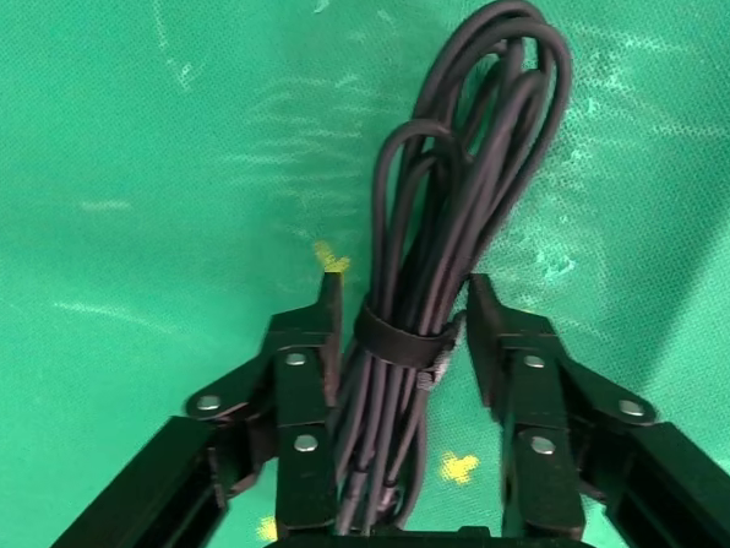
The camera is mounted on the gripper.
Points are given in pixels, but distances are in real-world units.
Prompt: dist the spot at pixel (188, 459) to the spot at pixel (448, 286)? Tell me briefly.
Response: Approximately 0.084 m.

Prompt: Are the camera and the spot at pixel (188, 459) more than 0.17 m apart?
Response: No.

Prompt: Find the distance between the spot at pixel (260, 60) and the spot at pixel (383, 86). Answer in a sentence.
Response: I'd say 0.040 m.

Prompt: i need the depth for the spot at pixel (127, 533)
Tell me briefly.
Response: Roughly 0.078 m.

Prompt: Depth of the spot at pixel (383, 86) from the viewer? Answer in a sentence.
Response: I'd say 0.163 m.

Prompt: Checking: how far is the spot at pixel (294, 278) from my camera right now? Tell me briefly.
Response: 0.185 m, roughly.

Prompt: Camera distance of the spot at pixel (386, 451)? Tell me briefly.
Response: Estimated at 0.165 m.

Prompt: Give an estimate of the distance between the spot at pixel (386, 451) and the spot at pixel (127, 533). Answer in a sentence.
Response: I'd say 0.098 m.

